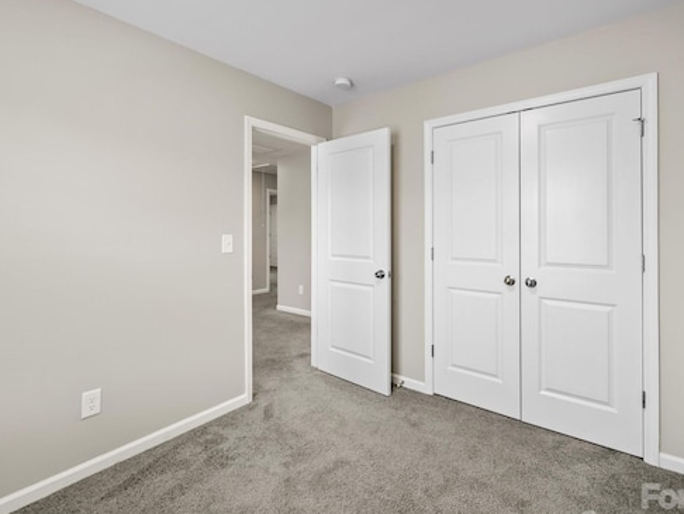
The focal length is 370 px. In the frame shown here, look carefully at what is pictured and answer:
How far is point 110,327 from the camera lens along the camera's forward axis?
2026mm

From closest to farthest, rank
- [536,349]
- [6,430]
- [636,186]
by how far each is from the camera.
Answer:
[6,430] < [636,186] < [536,349]

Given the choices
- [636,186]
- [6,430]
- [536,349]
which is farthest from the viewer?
[536,349]

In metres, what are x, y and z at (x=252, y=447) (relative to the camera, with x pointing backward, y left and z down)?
(-2.25, 0.53, 1.10)

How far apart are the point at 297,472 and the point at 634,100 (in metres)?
2.72

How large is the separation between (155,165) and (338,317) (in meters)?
1.88

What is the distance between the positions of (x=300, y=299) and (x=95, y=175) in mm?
3943

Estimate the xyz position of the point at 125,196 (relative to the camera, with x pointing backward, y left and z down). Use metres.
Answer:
(-2.03, 1.22, -0.35)

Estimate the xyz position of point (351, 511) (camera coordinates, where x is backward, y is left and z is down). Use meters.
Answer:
(-1.76, -0.04, 1.14)

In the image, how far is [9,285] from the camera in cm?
167

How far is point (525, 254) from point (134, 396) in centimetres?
254

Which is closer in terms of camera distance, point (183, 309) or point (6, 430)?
point (6, 430)

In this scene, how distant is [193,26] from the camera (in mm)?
2001

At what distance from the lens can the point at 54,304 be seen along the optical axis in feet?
5.95

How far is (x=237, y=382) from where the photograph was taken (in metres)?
2.70

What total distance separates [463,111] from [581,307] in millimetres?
1515

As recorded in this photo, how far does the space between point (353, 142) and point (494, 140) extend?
1082mm

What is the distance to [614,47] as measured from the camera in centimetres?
204

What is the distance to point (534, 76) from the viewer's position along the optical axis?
7.62ft

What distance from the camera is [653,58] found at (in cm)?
194

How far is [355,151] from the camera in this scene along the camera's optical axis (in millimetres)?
2976

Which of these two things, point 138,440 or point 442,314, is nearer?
point 138,440

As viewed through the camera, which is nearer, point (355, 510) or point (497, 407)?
point (355, 510)
